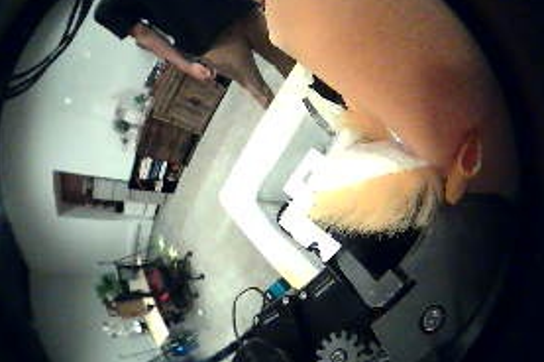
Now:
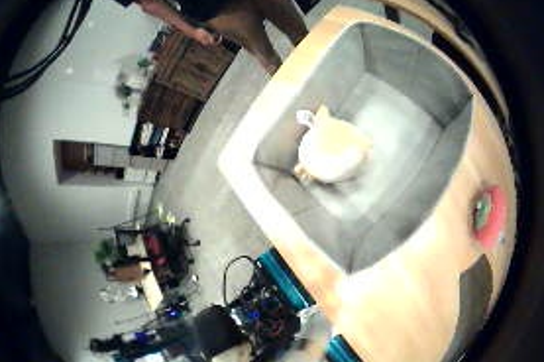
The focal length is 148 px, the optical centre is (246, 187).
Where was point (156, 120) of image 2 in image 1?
[154, 154]
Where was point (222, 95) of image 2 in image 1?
[217, 128]
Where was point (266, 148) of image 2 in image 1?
[267, 179]
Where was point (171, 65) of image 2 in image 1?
[167, 100]
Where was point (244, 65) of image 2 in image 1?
[236, 98]
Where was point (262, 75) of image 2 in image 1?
[254, 107]
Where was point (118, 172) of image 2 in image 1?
[118, 205]
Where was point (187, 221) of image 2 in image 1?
[190, 254]
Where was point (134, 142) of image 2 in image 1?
[133, 175]
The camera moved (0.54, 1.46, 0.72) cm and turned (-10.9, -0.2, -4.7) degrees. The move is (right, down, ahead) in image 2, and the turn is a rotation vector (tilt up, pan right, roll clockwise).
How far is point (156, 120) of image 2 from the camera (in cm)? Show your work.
Match in image 1: (154, 154)
Lens distortion: too large to triangulate
Depth ≈ 175.0 cm
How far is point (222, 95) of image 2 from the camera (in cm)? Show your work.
Match in image 1: (217, 128)
Lens distortion: too large to triangulate
Depth ≈ 171.6 cm
